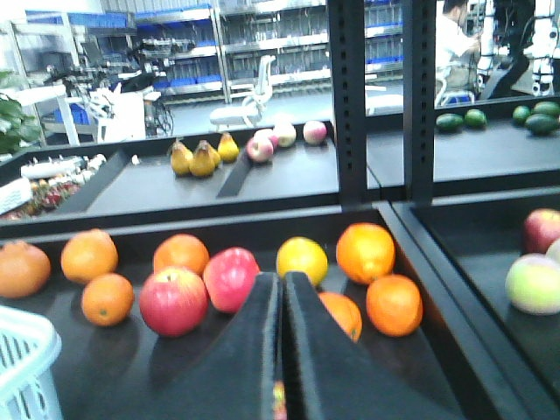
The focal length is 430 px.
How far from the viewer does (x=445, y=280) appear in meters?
0.578

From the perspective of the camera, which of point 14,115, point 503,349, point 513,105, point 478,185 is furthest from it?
point 14,115

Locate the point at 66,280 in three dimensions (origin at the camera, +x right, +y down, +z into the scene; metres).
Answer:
(-0.405, 0.159, 0.822)

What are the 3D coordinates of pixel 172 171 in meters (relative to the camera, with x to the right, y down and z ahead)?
(-0.356, -0.081, 1.410)

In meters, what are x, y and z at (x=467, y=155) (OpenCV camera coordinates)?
(0.532, -0.117, 1.265)

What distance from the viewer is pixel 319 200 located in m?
0.922

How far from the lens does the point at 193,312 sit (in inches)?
24.02

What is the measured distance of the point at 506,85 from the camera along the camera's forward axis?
101.45 inches

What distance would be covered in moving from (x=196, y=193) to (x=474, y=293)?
2.583 feet

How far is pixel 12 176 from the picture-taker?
148.4 centimetres

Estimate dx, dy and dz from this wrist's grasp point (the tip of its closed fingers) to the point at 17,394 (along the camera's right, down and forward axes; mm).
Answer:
(-230, 143, 259)

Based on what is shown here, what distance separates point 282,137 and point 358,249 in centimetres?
87.3

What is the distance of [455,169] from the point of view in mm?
1164

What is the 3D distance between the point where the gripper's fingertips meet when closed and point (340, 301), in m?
0.455

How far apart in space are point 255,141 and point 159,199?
1.179ft

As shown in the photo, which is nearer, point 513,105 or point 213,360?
point 213,360

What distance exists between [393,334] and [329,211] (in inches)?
11.94

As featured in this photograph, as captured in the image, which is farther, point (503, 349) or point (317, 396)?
point (503, 349)

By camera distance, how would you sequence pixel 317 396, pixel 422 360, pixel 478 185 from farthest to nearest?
pixel 478 185 > pixel 422 360 > pixel 317 396

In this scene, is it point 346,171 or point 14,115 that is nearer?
point 346,171

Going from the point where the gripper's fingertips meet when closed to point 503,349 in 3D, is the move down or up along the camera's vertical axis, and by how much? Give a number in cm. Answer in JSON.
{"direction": "down", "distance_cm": 12.6}

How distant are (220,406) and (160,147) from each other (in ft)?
5.233

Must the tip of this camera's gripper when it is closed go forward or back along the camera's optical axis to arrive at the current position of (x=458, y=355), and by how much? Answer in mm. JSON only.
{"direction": "forward", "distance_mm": 348}

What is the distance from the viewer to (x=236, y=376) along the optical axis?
2.76 inches

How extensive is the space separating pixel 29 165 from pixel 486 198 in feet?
4.497

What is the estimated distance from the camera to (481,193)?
2.967 feet

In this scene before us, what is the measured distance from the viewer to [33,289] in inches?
30.32
